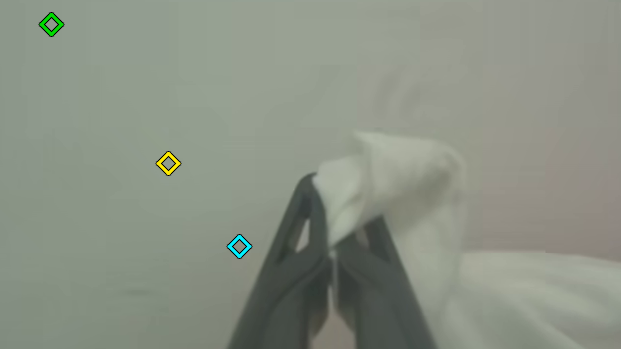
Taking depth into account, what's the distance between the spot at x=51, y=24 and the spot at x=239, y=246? Somewhere around 121 mm.
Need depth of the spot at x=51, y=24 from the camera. I'd estimate 195 mm.
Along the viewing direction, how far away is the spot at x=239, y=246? The depth is 230 mm.
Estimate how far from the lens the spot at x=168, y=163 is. Depth: 215 mm.
